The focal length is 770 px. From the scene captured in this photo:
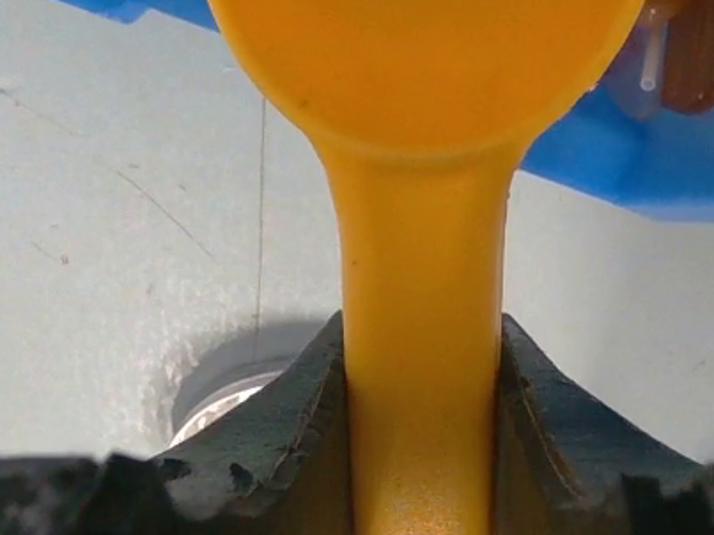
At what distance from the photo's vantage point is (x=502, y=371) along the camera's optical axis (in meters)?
0.112

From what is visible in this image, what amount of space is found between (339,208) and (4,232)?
0.483 feet

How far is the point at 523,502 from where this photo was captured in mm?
72

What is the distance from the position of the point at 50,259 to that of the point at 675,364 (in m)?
0.203

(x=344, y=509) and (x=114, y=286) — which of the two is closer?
(x=344, y=509)

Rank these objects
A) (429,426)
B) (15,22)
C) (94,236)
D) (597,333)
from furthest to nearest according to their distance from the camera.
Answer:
(597,333), (94,236), (15,22), (429,426)

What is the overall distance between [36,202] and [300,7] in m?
0.140

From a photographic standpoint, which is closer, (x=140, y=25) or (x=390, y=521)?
(x=390, y=521)

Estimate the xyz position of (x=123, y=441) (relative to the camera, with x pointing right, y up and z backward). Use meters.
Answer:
(-0.077, -0.058, -0.264)

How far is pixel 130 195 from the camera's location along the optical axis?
0.212 metres

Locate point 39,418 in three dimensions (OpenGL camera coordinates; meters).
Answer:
(-0.101, -0.048, -0.256)

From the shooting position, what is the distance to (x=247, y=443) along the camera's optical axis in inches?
3.49

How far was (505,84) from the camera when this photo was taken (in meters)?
0.094

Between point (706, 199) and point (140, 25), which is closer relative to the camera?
point (706, 199)

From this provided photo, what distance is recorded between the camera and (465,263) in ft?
0.334

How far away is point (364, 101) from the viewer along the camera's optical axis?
0.317 ft

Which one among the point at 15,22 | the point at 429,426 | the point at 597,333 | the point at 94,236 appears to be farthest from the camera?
the point at 597,333

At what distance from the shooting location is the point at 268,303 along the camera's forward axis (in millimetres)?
235

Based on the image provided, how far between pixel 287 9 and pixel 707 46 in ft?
0.265

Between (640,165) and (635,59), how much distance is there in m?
0.021

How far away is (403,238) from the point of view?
0.101 meters

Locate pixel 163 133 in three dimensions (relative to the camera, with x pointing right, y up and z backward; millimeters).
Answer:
(-50, 35, -203)
